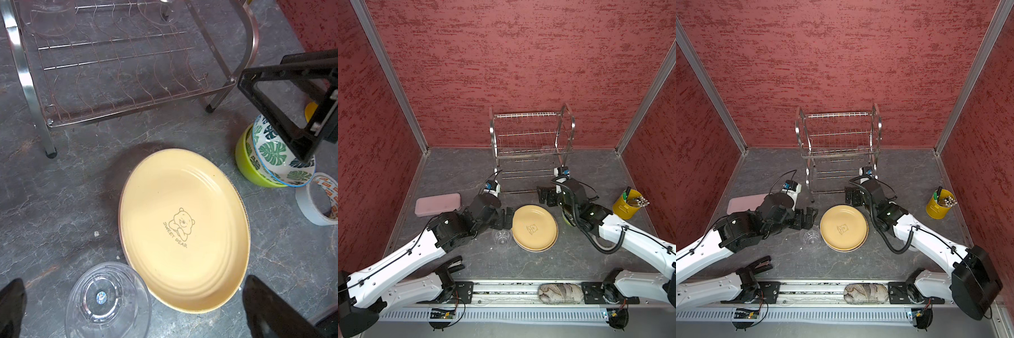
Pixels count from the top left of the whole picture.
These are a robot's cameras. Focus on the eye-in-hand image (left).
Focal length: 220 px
Which is farther out, the point at (x=305, y=173) or the point at (x=145, y=315)? Tell me briefly.
Answer:
Probably the point at (x=305, y=173).
Please give distance of the green-leaf bowl at (x=276, y=152) from the lime-green bowl at (x=244, y=164). Tell me briefly.
Answer:
About 0.082 m apart.
Give me the depth of the green-leaf bowl at (x=276, y=152). Tell me briefly.
Answer:
The depth is 0.435 m.
Depth estimate for the lime-green bowl at (x=244, y=164), please. Tell me briefly.
Answer:
Roughly 0.391 m.
How far does the camera sit from the point at (x=182, y=134)? Tell me briefly.
Answer:
It's about 0.417 m away.
nearer the camera? the point at (x=128, y=47) or the point at (x=211, y=200)
Tell me briefly.
Answer:
The point at (x=211, y=200) is closest.
The point at (x=182, y=134) from the point at (x=100, y=26), distance? Tell me briefly.
Answer:
Looks like 0.266 m.
depth from camera for the point at (x=100, y=26)
Tell me briefly.
Answer:
It's about 0.424 m away.
